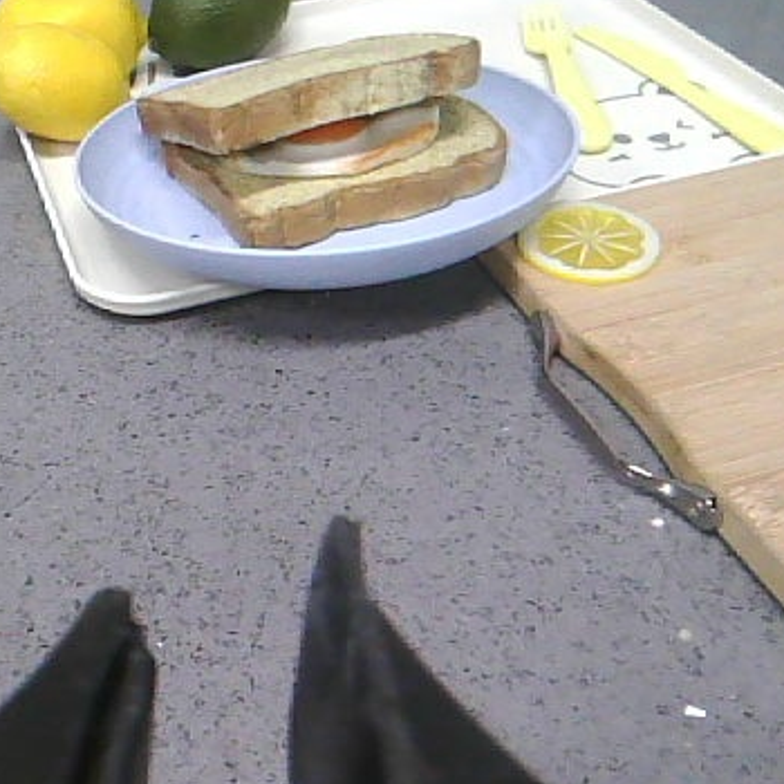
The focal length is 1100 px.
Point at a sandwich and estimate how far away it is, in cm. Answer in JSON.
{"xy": [316, 144], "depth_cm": 47.0}
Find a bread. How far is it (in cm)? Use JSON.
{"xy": [263, 101], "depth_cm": 43.8}
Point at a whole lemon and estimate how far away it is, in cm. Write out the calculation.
Pixel: (52, 77)
Edges: (5, 116), (94, 38)
Size in the image = √((94 - 5)² + (116 - 38)²) = 118 px
Actual size ≈ 6.0 cm
Distance = focal length · actual size / size in the image = 1100 · 6.0 / 118 = 55.9 cm
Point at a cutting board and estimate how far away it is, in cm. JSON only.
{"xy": [780, 357], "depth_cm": 41.5}
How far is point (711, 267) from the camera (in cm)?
45.8
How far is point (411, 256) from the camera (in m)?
0.415
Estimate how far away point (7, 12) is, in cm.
58.3
